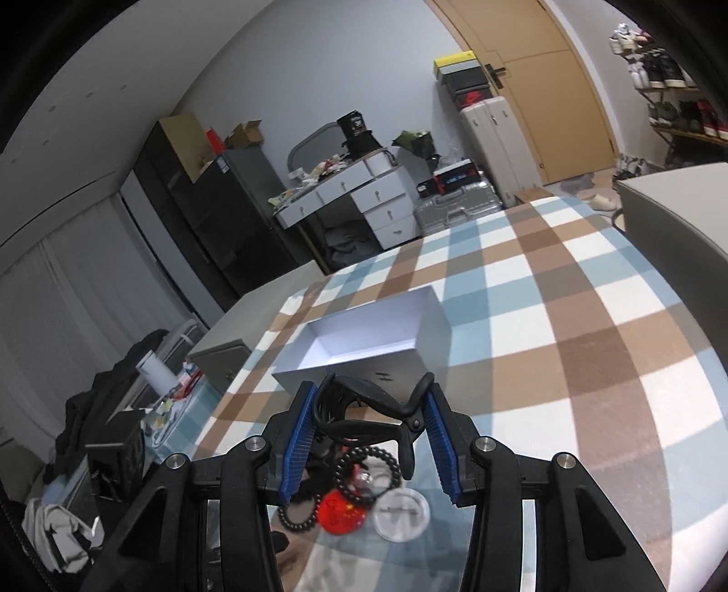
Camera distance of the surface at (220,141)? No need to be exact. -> The depth is 190 cm.
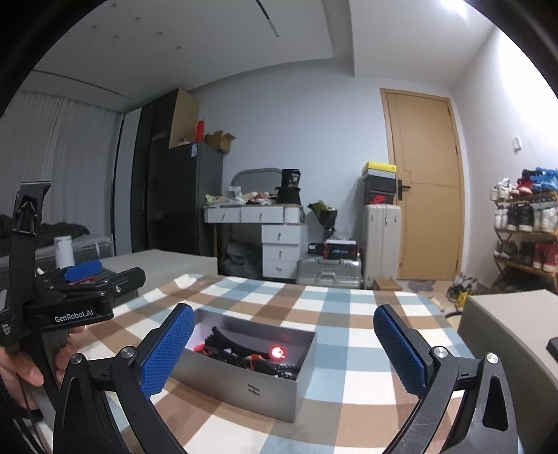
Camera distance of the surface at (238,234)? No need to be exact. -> The depth is 237 cm.
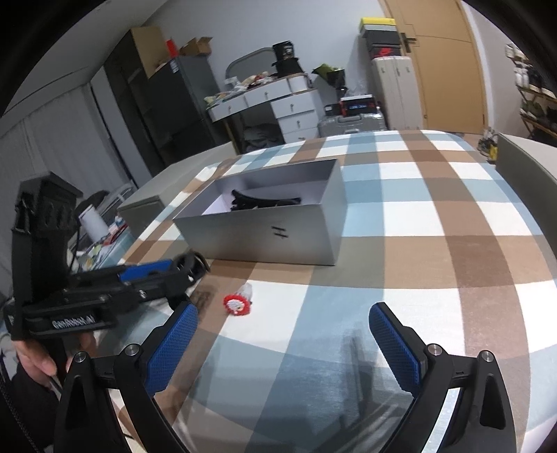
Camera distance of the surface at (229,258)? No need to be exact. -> The depth is 24 cm.
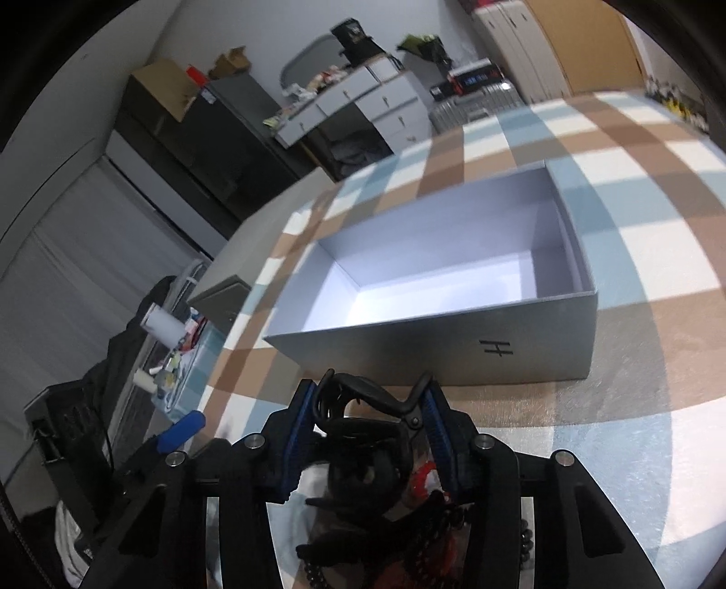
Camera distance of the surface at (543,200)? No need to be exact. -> The depth is 13 cm.
